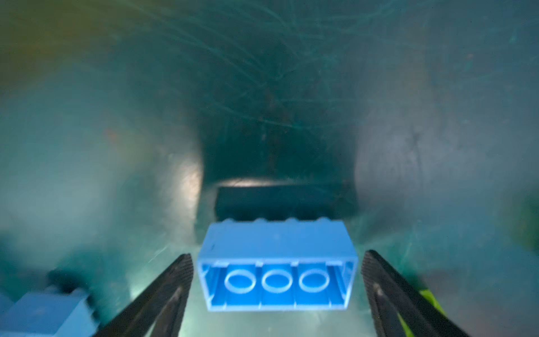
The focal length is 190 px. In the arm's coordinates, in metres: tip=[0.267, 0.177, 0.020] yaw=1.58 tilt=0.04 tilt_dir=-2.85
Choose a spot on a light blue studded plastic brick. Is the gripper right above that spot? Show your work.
Light blue studded plastic brick: at (277, 248)
Where the gripper would land: (268, 264)
Offset right in the image ~ 0.004 m
Offset up in the image ~ 0.020 m
Image right, in the arm's axes = (cos(yaw), sin(yaw)) = (cos(1.58), sin(1.58)) = (-0.009, 1.000)
Image up, in the arm's axes = (-sin(yaw), cos(yaw)) = (-1.000, -0.009)
Move = offset right * image right + offset up * image up = 0.004 * (-0.009, 1.000) + 0.020 * (-1.000, -0.009) = (-0.020, 0.004) m
New position = tip + move = (0.267, 0.177) + (-0.020, 0.004) = (0.247, 0.181) m
Distance to move = sqrt((-0.020)**2 + 0.004**2) = 0.02040 m
Lined up (within 0.02 m)? 0.02040 >= 0.02, so no
